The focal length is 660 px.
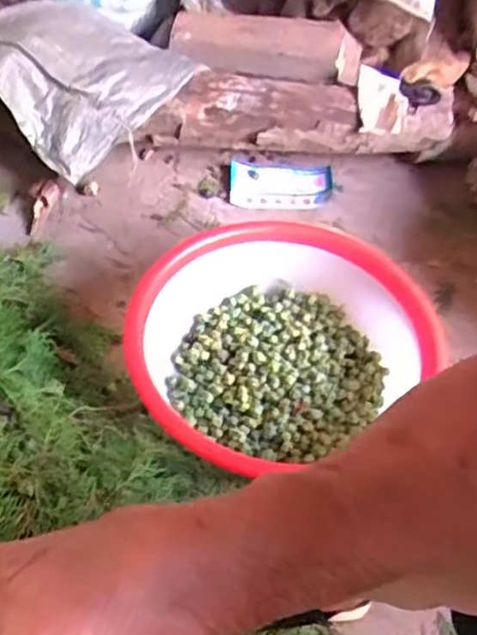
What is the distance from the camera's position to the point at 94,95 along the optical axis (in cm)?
93.8

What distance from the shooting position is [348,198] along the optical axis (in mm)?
1094

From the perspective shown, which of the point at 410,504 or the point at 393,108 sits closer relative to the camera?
the point at 410,504

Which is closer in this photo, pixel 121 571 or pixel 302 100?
pixel 121 571

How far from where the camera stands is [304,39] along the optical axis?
1.019m

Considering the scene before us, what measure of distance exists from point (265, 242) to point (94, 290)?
25.6 cm

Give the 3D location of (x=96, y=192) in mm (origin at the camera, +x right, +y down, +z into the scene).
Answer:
(-222, -193, 1034)

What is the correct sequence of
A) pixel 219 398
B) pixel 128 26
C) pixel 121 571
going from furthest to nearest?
pixel 128 26 → pixel 219 398 → pixel 121 571

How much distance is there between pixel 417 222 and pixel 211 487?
0.564 m

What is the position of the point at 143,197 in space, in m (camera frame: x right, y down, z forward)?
(-0.150, -0.188, 1.047)

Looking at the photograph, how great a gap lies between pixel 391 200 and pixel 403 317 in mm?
309

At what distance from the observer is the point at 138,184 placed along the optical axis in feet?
3.485

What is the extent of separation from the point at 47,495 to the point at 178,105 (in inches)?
25.33

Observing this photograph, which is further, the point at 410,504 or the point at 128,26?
the point at 128,26

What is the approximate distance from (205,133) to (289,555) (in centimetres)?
87.7

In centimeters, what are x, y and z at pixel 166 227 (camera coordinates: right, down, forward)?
(-11.0, -13.6, 101.2)

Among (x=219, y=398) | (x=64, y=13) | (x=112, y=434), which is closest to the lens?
(x=112, y=434)

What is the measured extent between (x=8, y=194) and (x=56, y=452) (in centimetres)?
54.9

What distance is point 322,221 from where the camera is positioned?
3.417 ft

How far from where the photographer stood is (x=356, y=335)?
885 mm

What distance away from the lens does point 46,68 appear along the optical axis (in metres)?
0.921

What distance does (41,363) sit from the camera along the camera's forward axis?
2.570 feet

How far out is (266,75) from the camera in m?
1.024
